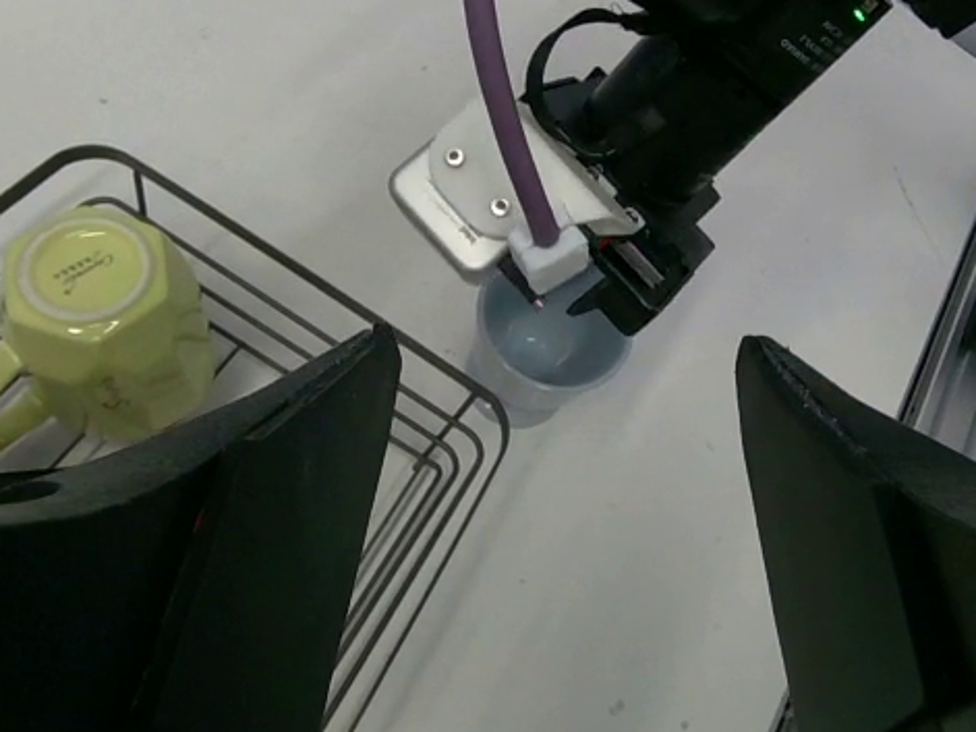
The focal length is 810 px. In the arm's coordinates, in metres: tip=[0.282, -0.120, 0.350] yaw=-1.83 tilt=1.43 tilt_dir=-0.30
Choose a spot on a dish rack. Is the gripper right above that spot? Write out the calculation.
Dish rack: at (278, 316)
Spot straight below the gripper: (400, 599)
Error right in the picture ≈ -0.092 m
Error up in the picture ≈ 0.152 m
Picture right, in the arm's axes = (cos(yaw), sin(yaw)) = (cos(-1.83), sin(-1.83)) = (-0.256, -0.967)
Picture up, in the arm's axes = (-sin(yaw), cos(yaw)) = (0.967, -0.256)
Move = error right * picture right + error up * picture up = -0.092 * (-0.256, -0.967) + 0.152 * (0.967, -0.256) = (0.171, 0.050) m
New position = tip + move = (0.282, -0.120) + (0.171, 0.050) = (0.453, -0.070) m
Length of the move = sqrt(0.171^2 + 0.050^2) = 0.178 m
Lined up (within 0.02 m)? 0.178 >= 0.02, so no
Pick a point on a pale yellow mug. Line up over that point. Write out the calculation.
Pale yellow mug: at (98, 301)
Spot straight below the gripper: (400, 599)
Error right in the picture ≈ -0.144 m
Error up in the picture ≈ 0.086 m
Picture right, in the arm's axes = (cos(yaw), sin(yaw)) = (cos(-1.83), sin(-1.83)) = (-0.256, -0.967)
Picture up, in the arm's axes = (-sin(yaw), cos(yaw)) = (0.967, -0.256)
Move = error right * picture right + error up * picture up = -0.144 * (-0.256, -0.967) + 0.086 * (0.967, -0.256) = (0.120, 0.117) m
New position = tip + move = (0.282, -0.120) + (0.120, 0.117) = (0.402, -0.003) m
Length of the move = sqrt(0.120^2 + 0.117^2) = 0.168 m
Already lined up (within 0.02 m)? 0.168 >= 0.02, so no
